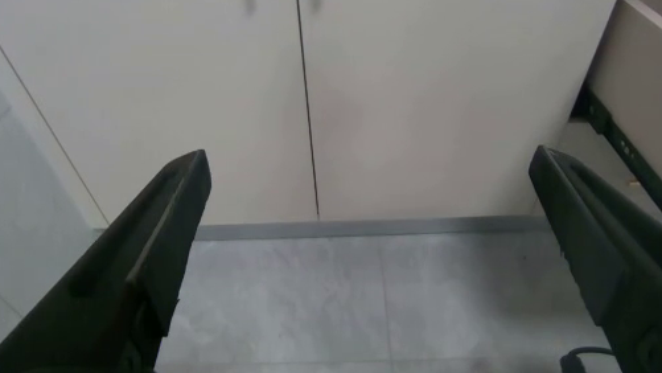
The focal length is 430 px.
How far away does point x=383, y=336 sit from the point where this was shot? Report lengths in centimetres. ~80.4 centimetres
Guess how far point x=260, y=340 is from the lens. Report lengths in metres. ~0.807 metres
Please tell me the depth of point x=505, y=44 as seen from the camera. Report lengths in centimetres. ~57.7 centimetres
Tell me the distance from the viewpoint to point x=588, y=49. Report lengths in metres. ~0.584 metres
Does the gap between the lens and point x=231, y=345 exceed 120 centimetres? nope
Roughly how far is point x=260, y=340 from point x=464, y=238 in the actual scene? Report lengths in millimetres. ~480 millimetres
